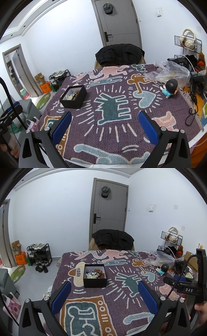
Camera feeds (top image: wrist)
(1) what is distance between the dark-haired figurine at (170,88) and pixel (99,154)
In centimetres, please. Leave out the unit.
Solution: 35.3
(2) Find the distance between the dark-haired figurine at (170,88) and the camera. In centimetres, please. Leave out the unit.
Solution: 24.5
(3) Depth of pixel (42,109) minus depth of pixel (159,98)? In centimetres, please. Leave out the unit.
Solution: 127.9
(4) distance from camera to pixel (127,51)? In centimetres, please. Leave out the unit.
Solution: 68.8
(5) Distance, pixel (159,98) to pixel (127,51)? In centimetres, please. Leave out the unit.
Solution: 56.7
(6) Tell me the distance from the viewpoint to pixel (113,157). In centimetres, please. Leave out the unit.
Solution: 16.6
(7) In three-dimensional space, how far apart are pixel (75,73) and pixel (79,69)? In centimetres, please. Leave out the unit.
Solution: 18.1
